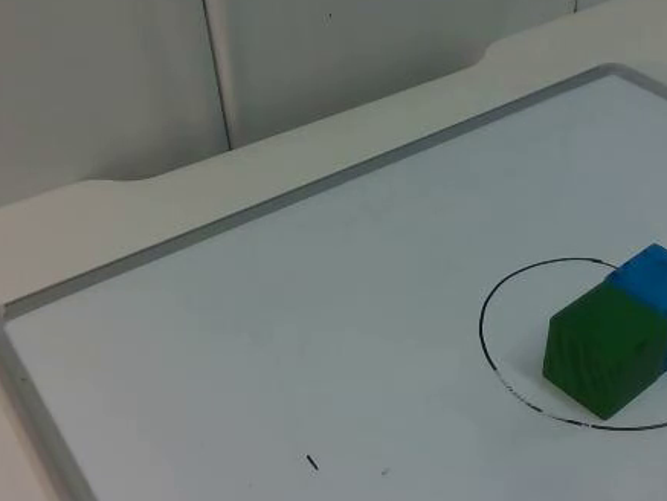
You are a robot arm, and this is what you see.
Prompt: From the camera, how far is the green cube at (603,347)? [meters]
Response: Close to 0.491m.

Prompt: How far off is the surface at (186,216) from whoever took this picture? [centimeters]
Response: 70.9cm, roughly.

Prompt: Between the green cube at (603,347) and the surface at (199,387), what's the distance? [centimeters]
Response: My estimate is 23.6cm.

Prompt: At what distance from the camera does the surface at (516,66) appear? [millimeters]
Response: Depth: 869mm.

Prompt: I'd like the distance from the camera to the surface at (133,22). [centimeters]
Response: The surface at (133,22) sits about 70.9cm away.

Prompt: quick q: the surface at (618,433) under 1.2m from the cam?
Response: yes

